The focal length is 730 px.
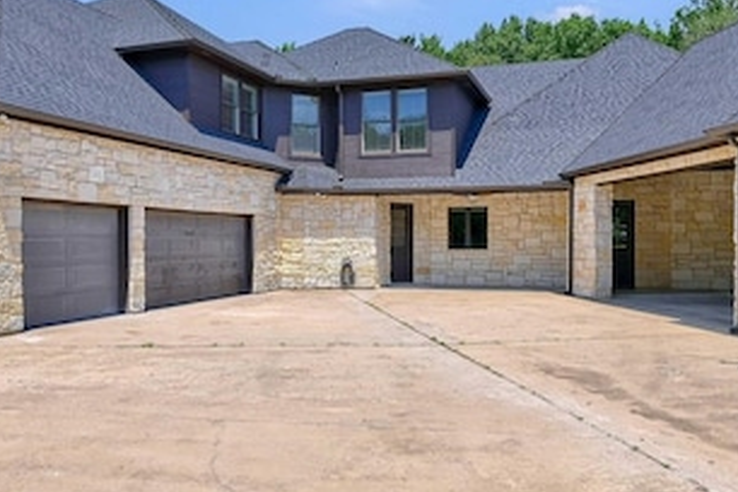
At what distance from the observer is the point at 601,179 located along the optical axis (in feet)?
58.8

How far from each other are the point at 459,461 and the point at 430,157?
56.4 feet

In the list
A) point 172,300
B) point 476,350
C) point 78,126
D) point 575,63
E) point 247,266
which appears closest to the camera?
point 476,350

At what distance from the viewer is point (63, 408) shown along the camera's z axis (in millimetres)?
7017

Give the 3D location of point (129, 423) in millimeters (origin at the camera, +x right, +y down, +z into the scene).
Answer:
(-2151, 1584, 6497)

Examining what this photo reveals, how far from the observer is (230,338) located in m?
11.7

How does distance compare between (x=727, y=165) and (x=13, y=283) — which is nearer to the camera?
(x=13, y=283)

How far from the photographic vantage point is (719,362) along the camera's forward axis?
9503 millimetres

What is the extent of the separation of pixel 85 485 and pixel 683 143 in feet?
39.5

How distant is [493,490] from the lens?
15.7 feet

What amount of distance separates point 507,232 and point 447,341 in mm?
10780

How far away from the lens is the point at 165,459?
215 inches

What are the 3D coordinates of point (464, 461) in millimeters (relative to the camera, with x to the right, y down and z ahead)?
(695, 1583, 5392)

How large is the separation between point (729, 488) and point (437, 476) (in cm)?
190

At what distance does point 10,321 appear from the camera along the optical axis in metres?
12.0

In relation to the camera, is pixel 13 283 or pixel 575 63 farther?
pixel 575 63

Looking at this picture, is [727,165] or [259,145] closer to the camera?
[727,165]

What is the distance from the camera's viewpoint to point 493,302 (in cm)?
1748

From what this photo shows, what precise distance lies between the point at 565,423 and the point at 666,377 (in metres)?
2.73

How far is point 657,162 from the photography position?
1500 cm

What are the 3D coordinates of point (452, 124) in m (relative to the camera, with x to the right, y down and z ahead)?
(2.48, -3.66, 21.96)

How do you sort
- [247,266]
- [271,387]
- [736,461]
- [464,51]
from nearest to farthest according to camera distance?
1. [736,461]
2. [271,387]
3. [247,266]
4. [464,51]

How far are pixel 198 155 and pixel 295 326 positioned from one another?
5797 millimetres
